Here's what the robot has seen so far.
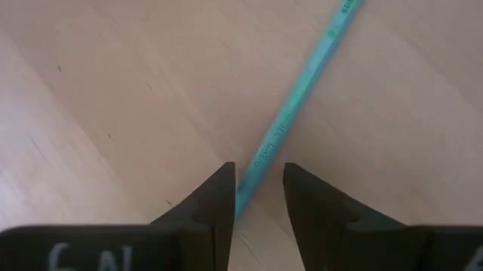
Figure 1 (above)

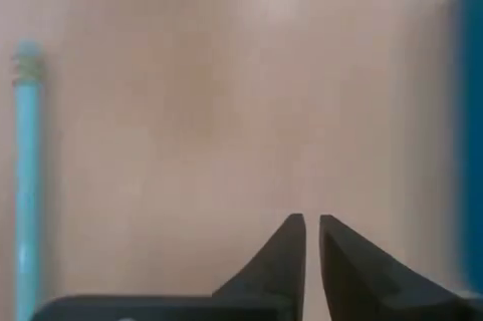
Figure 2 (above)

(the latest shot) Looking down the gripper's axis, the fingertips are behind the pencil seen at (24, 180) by 0.6cm.
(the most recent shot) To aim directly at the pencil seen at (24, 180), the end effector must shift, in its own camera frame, up.
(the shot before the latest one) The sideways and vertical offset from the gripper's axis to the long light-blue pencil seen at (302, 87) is 1.6cm right and 3.7cm up.
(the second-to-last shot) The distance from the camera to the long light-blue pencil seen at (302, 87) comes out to 10.6cm.
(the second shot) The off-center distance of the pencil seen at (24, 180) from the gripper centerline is 9.5cm left.
